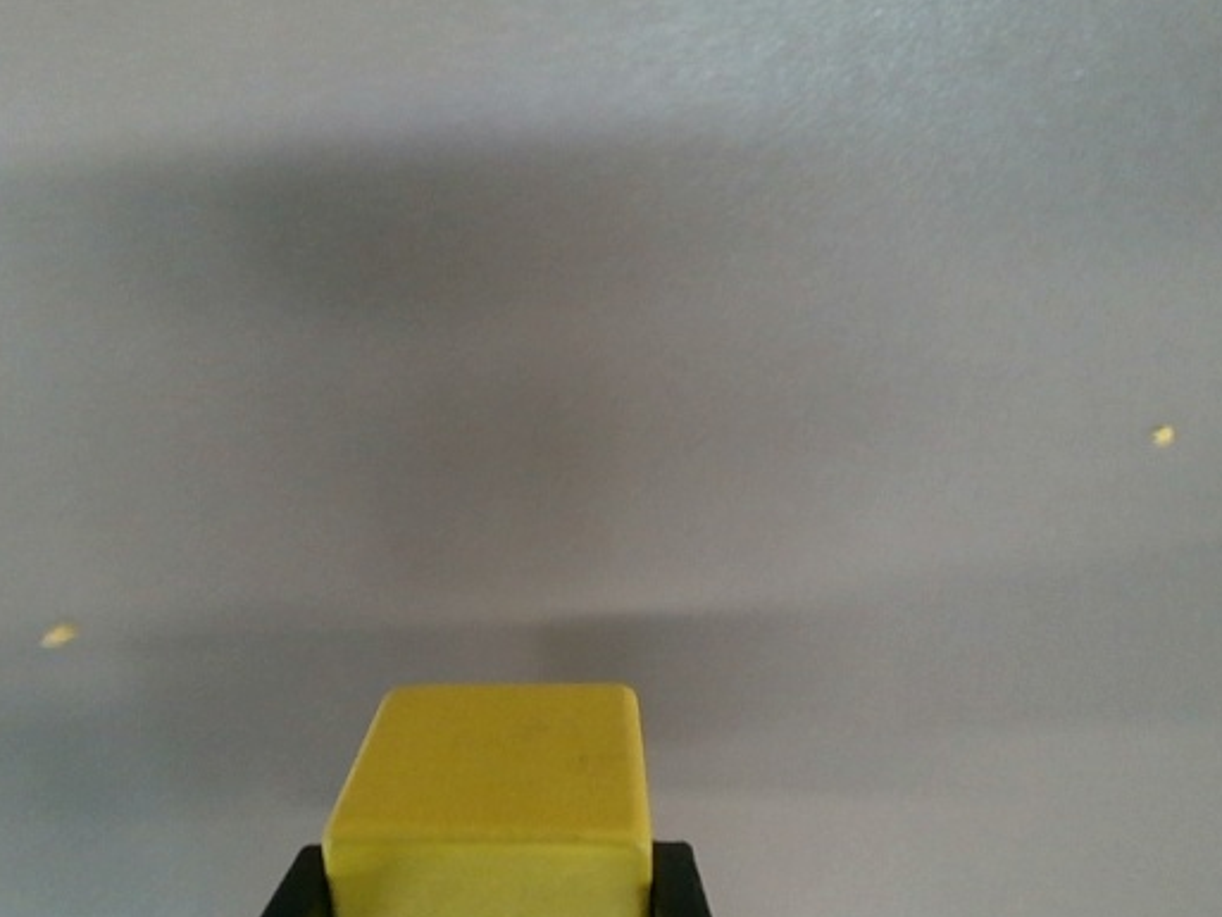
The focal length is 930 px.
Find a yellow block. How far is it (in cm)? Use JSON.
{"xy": [489, 827], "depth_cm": 14.0}
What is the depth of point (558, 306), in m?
0.185
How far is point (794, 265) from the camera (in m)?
0.179
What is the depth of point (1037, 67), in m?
0.162
